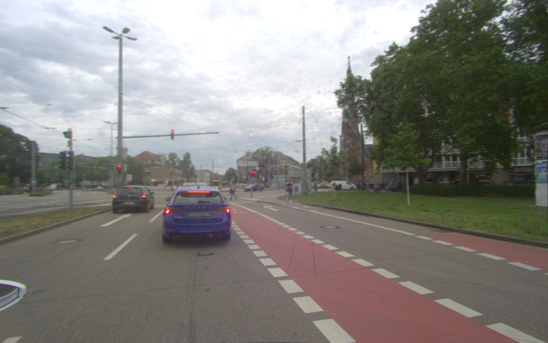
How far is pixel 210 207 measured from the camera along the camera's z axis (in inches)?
261

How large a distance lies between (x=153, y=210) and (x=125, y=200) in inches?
85.2

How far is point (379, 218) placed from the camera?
12.8 meters

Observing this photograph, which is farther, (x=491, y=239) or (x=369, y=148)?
(x=369, y=148)

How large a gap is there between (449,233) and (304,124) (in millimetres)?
25391

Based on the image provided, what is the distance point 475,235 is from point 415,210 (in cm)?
665

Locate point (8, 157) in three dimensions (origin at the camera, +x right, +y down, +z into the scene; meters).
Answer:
(-75.81, -5.26, 79.87)

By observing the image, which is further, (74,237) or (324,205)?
(324,205)

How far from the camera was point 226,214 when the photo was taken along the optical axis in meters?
6.96

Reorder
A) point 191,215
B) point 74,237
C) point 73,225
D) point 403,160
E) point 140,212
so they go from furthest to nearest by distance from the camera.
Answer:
point 403,160 → point 140,212 → point 73,225 → point 74,237 → point 191,215

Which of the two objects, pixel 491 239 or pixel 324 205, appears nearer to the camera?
pixel 491 239

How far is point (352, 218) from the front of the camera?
1267cm

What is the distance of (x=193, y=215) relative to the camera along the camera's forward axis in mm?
6598

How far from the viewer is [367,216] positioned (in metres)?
13.7

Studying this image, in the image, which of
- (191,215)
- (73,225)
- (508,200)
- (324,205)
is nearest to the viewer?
(191,215)

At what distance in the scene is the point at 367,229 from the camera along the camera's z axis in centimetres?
945

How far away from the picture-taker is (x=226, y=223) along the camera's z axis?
6835 mm

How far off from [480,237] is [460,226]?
104 cm

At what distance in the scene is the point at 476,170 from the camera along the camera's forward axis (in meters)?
45.1

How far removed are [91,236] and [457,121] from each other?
990 inches

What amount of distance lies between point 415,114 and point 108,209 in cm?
3159

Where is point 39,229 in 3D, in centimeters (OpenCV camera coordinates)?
(-745, 161, 889)

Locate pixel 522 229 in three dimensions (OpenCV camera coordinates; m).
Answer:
(7.85, 1.60, 8.86)
